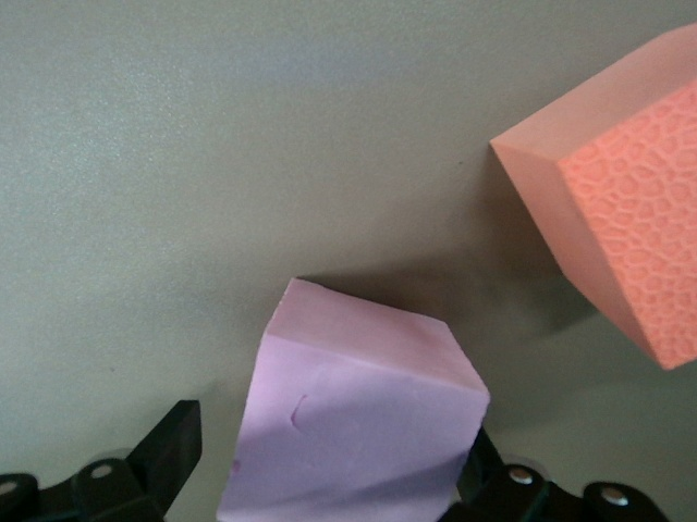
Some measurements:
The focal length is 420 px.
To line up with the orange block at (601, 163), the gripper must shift right.
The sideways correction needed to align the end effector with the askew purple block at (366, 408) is 1.4 cm right.
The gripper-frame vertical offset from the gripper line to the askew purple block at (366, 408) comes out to 2.9 cm up.
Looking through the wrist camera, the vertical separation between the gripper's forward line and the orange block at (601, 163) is 9.0 cm up.
